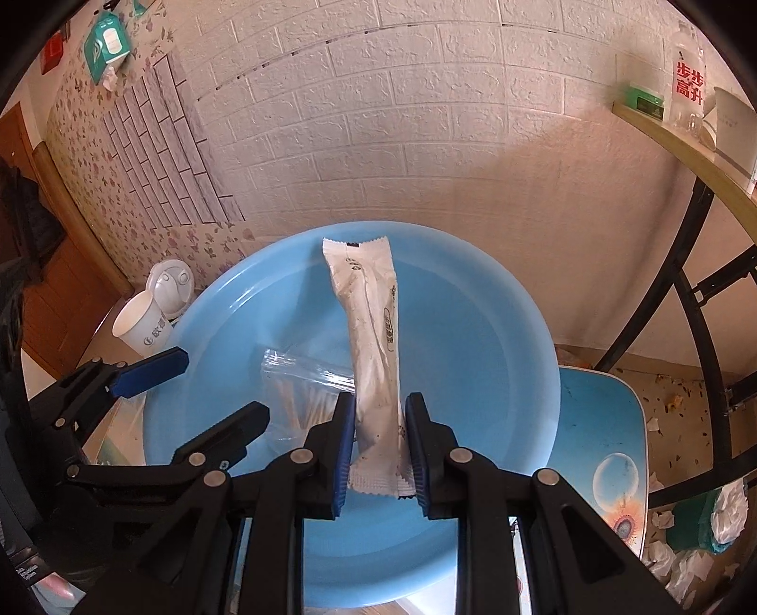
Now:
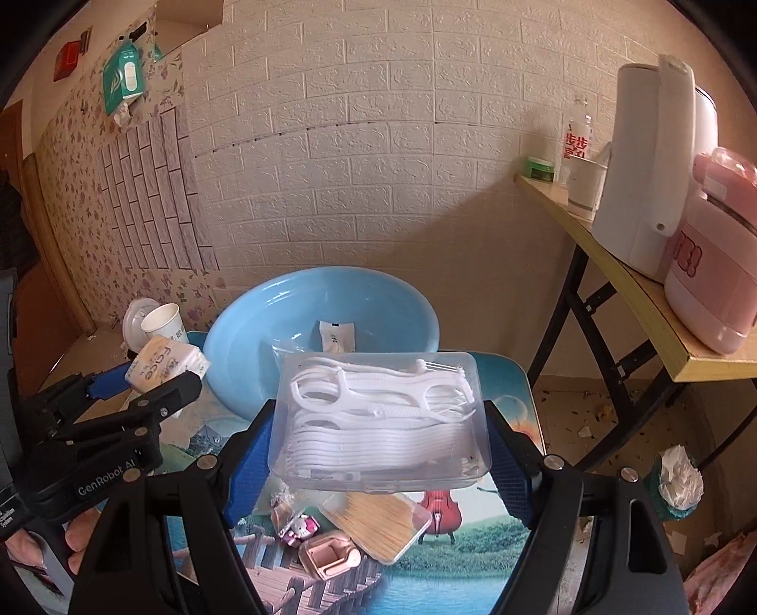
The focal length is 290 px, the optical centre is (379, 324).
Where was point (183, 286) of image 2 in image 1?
[210, 241]
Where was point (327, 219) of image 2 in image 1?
[365, 150]
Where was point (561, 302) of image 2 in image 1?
[660, 279]
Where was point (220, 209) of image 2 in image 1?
[234, 152]
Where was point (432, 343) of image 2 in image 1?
[545, 426]
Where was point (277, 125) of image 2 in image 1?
[287, 43]
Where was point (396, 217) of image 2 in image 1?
[458, 146]
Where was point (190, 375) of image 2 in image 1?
moved
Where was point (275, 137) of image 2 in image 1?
[287, 58]
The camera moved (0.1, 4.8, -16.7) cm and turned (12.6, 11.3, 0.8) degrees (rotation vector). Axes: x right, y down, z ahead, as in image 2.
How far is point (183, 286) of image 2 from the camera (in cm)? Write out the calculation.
Match in image 1: (210, 241)
Lens distortion: too large to triangulate
Estimated depth: about 95.8 cm
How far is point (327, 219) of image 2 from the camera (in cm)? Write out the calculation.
Match in image 1: (365, 150)
Lens distortion: too large to triangulate
Estimated depth: about 71.4 cm
